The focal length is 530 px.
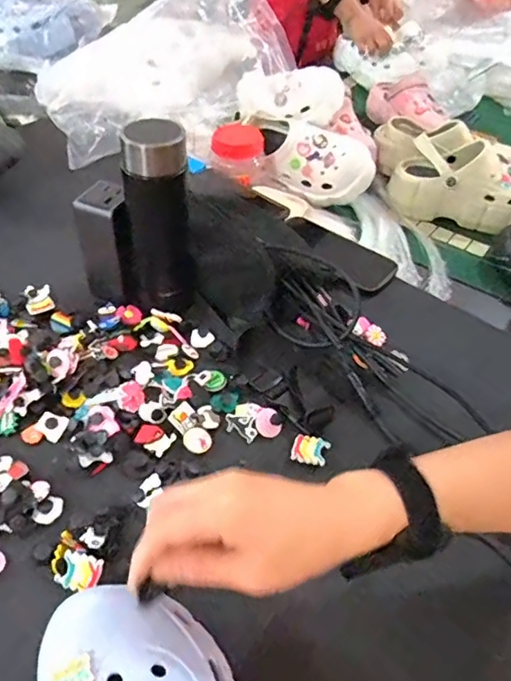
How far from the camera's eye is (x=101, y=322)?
56.8cm

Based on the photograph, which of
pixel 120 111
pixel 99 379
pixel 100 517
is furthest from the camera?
pixel 120 111

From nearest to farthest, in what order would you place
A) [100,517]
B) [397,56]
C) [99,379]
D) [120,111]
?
[100,517] → [99,379] → [120,111] → [397,56]

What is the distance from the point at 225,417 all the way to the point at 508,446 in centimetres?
23.7

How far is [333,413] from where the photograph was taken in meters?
0.509

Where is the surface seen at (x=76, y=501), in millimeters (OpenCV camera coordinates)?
(-147, 131, 435)

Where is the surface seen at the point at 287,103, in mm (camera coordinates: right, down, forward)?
(60, -439, 963)

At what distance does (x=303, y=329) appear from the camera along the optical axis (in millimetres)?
557

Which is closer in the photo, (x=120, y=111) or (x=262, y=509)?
(x=262, y=509)

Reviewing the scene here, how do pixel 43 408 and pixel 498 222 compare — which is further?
pixel 498 222

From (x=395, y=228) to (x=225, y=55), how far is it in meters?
0.486

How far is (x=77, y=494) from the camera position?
439mm

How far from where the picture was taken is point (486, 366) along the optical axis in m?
0.592

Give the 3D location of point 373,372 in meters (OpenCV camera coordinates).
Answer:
(0.118, 0.032, 0.541)

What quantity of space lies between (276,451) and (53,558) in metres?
0.199

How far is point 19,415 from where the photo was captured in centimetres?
48.5

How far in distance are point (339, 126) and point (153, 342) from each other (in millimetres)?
659

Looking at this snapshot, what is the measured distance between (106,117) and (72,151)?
94 mm

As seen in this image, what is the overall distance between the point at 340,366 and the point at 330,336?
3.2 centimetres

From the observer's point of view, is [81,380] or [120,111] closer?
[81,380]

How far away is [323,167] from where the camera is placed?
35.61 inches

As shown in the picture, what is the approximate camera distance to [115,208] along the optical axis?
51.6 centimetres

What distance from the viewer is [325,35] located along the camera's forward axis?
4.637 ft
